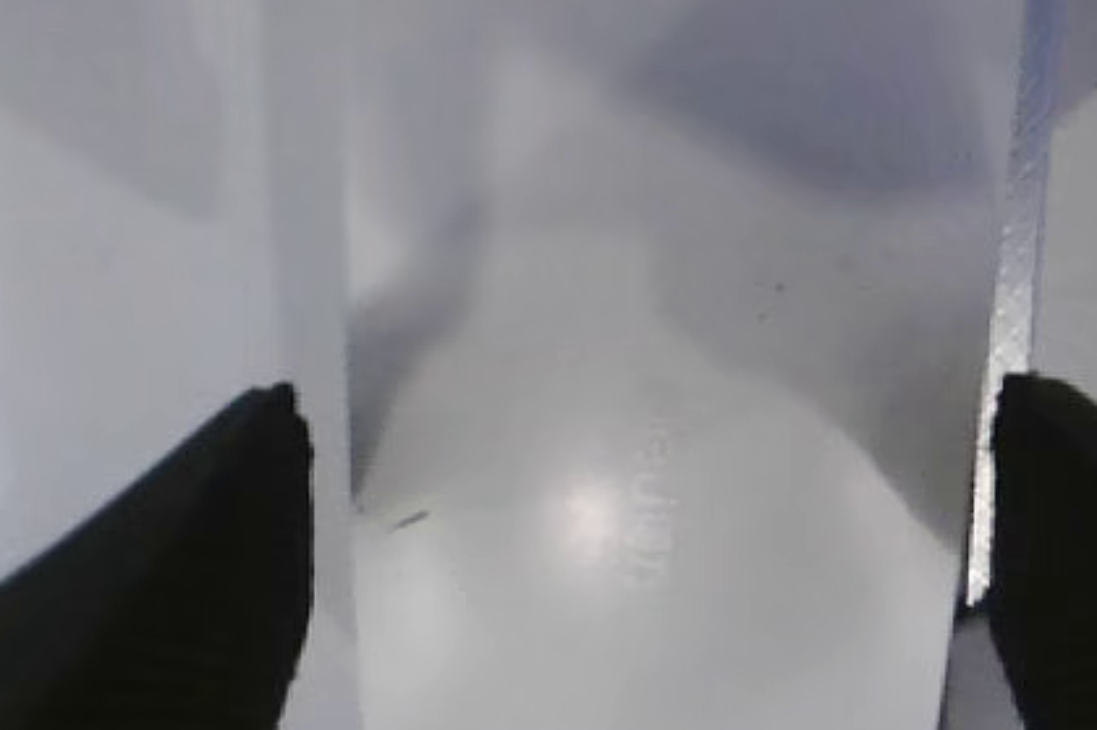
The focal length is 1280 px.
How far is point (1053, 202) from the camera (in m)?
0.160
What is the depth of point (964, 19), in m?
0.120
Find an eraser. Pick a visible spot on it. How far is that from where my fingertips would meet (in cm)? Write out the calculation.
Where the fingertips would meet: at (642, 462), depth ≈ 12.1 cm
Eraser: at (676, 137), depth ≈ 12.4 cm
Ahead = object depth − fingertip depth = 12.4 − 12.1 = 0.3 cm
Right of the fingertips ≈ 0.3 cm
Down from the fingertips ≈ -3.1 cm
Distance = √(ahead² + right² + down²) = √(0.3² + 0.3² + (-3.1)²) = 3.1 cm
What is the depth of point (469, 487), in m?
0.137
